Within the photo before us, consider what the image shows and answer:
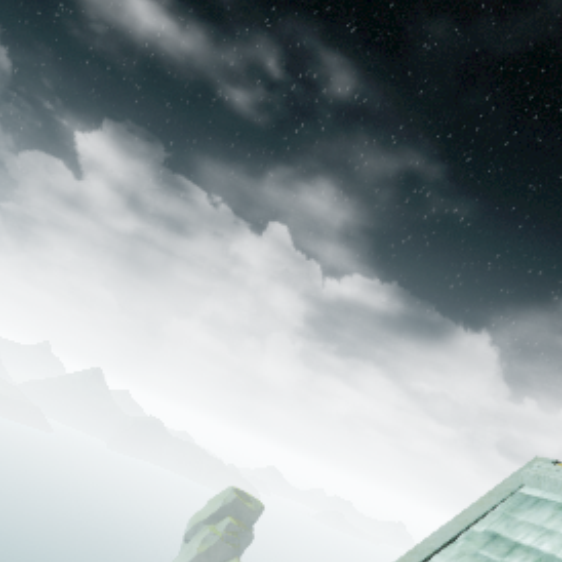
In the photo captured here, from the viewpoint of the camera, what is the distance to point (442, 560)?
1096 cm

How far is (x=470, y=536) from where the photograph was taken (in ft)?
37.0

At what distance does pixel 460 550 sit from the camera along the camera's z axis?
10998mm

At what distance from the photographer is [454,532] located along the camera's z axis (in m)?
11.6
